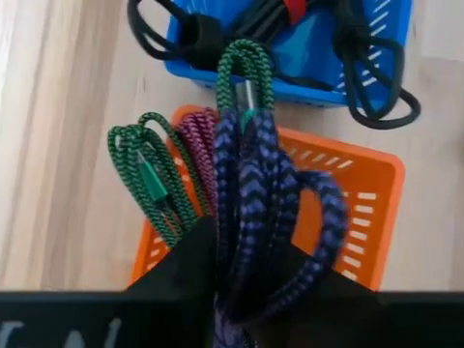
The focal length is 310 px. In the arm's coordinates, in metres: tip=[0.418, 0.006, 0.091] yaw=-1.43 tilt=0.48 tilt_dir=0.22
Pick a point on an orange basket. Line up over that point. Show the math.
Orange basket: pixel (367, 170)
Where the gripper would land: (222, 225)
Error right in the image ≈ 0.072 m
Error up in the image ≈ 0.027 m
Image right, in the arm's axes = (cos(yaw), sin(yaw)) = (cos(-1.43), sin(-1.43)) = (0.140, -0.990)
Image up, in the arm's axes = (-sin(yaw), cos(yaw)) = (0.990, 0.140)
Move = error right × image right + error up × image up = 0.072 × (0.140, -0.990) + 0.027 × (0.990, 0.140) = (0.037, -0.067) m
New position = tip + move = (0.418, 0.006) + (0.037, -0.067) = (0.455, -0.061) m
Distance to move = √(0.037² + (-0.067)²) = 0.077 m
Lined up before moving (within 0.02 m)? 0.077 ≥ 0.02, so no
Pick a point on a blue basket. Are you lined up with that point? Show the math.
Blue basket: pixel (304, 48)
Where the gripper would land: (222, 225)
Error right in the image ≈ 0.056 m
Error up in the image ≈ 0.115 m
Image right, in the arm's axes = (cos(yaw), sin(yaw)) = (cos(-1.43), sin(-1.43)) = (0.140, -0.990)
Image up, in the arm's axes = (-sin(yaw), cos(yaw)) = (0.990, 0.140)
Move = error right × image right + error up × image up = 0.056 × (0.140, -0.990) + 0.115 × (0.990, 0.140) = (0.122, -0.039) m
New position = tip + move = (0.418, 0.006) + (0.122, -0.039) = (0.540, -0.033) m
Distance to move = √(0.122² + (-0.039)²) = 0.128 m
Lined up (within 0.02 m)? 0.128 ≥ 0.02, so no
